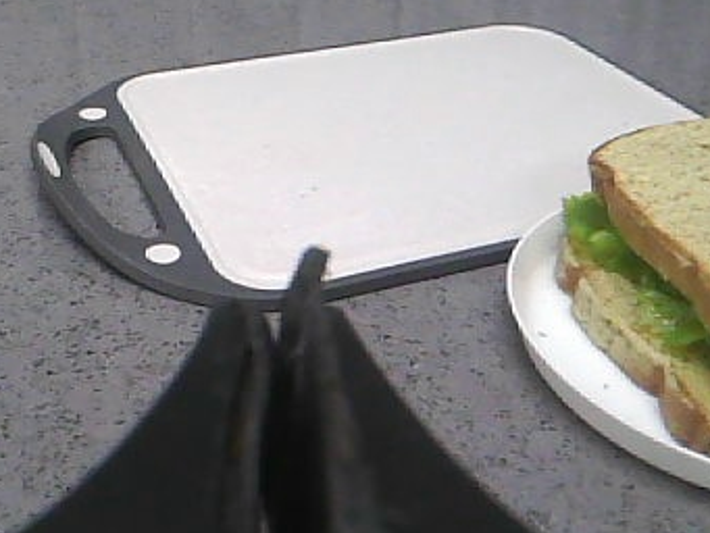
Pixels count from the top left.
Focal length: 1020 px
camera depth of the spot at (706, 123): 0.452 m
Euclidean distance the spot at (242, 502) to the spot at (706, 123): 0.409 m
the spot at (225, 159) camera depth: 0.523 m
